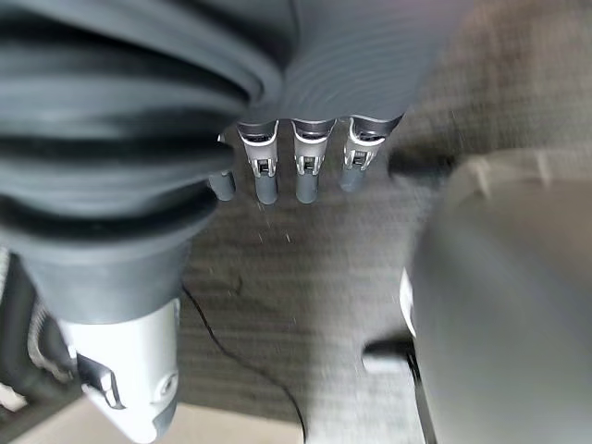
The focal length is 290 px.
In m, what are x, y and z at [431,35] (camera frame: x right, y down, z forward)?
(0.039, -0.053, 0.076)

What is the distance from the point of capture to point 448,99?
55.0 cm

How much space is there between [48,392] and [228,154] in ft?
1.82

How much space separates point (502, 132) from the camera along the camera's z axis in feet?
1.75

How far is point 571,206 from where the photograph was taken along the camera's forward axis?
0.437 ft

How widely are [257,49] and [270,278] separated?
71.6 centimetres

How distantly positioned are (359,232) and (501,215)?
0.51 metres

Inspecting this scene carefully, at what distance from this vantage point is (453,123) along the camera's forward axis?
55.5 centimetres

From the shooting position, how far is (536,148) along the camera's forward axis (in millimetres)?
522

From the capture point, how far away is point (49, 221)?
5.3cm

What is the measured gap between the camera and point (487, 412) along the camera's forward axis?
0.352ft

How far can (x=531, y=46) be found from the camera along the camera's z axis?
19.44 inches

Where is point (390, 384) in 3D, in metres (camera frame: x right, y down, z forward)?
(0.261, 0.353, 0.700)

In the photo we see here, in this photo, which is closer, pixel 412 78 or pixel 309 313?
pixel 412 78

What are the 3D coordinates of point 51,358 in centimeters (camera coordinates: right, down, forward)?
(-35.1, 18.5, 44.3)

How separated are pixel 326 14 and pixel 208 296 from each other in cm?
83.9

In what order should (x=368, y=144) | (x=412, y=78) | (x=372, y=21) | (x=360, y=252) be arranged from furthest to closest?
(x=360, y=252) > (x=368, y=144) > (x=412, y=78) > (x=372, y=21)

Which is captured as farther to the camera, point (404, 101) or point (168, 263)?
point (404, 101)

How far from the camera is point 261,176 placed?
0.16m

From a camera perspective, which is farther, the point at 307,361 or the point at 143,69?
the point at 307,361

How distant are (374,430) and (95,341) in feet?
2.85

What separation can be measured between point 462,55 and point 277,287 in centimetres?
61.7

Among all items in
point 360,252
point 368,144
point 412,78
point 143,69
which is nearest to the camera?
point 143,69
